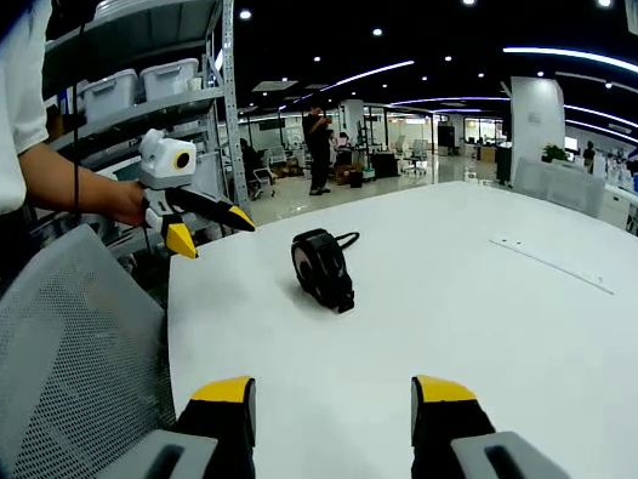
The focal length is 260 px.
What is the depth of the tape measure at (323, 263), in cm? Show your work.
Physical size ≈ 9.0 cm
Endpoints: (320, 303), (326, 230)
Size in pixels = √((326 - 320)² + (303 - 230)²) = 73 px
Depth = focal length · physical size / size in pixels = 260 · 9.0 / 73 = 32.1 cm
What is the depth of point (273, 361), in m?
0.24
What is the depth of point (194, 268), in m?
0.46
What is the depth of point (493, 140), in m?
4.59
